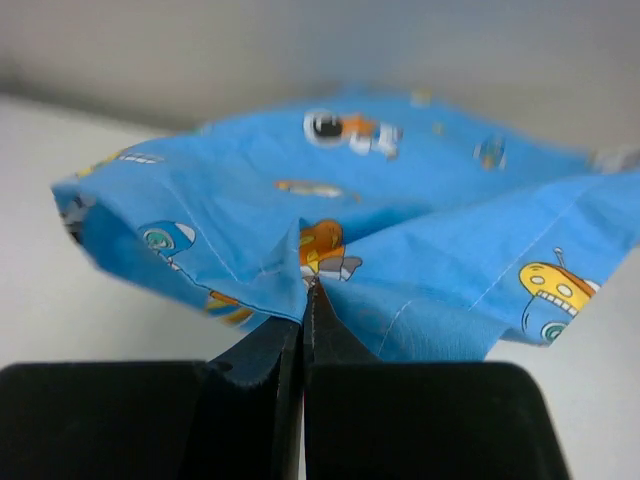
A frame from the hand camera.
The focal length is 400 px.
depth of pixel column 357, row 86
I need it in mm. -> 468 millimeters
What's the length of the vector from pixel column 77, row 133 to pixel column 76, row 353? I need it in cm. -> 33.1 centimeters
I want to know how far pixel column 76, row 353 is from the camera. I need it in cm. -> 42.4 centimeters
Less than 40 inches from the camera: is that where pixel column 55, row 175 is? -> yes
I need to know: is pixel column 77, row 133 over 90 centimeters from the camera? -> no
